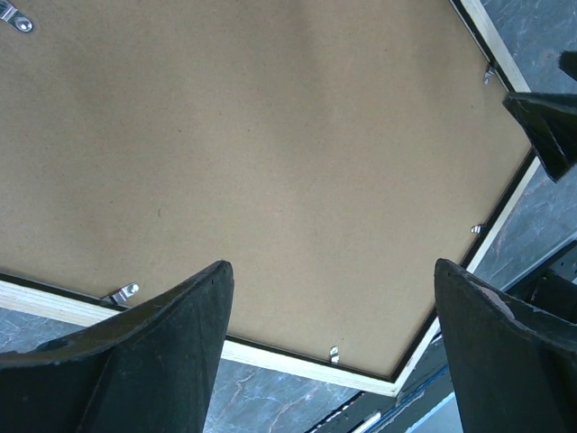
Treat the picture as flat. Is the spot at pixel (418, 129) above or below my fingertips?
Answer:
above
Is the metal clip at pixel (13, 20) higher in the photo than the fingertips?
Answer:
yes
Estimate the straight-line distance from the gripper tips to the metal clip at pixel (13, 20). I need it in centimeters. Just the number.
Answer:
18.9
